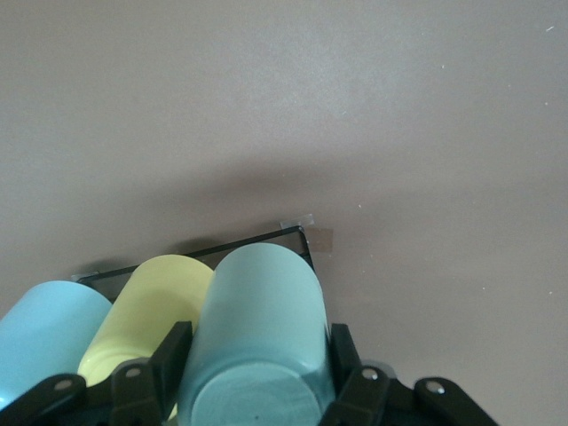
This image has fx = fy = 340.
Seen from the camera, the spot at pixel [98, 169] lies at a depth of 30.3 cm.
Measured from the camera, the yellow cup at [151, 305] is 19.3 cm away.
From where the picture was taken, the mint-green cup at [263, 328] is about 13.6 cm away.
The straight-line distance between the mint-green cup at [263, 328] and the light blue cup at [49, 328] is 15.5 cm.
The depth at the light blue cup at [49, 328] is 20.7 cm.
Depth comparison of the spot at pixel [501, 263] and the spot at pixel [196, 264]: the farther is the spot at pixel [501, 263].
The real-world distance between the spot at pixel [39, 275] and the yellow cup at [151, 305] is approximately 20.9 cm.
